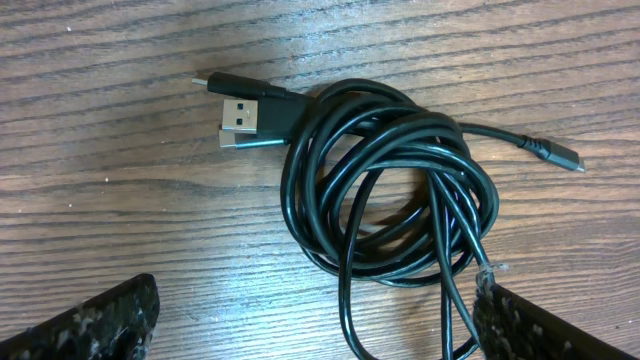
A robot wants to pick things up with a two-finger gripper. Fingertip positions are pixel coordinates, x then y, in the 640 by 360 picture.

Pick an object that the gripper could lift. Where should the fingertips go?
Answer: [[528, 178], [559, 120]]

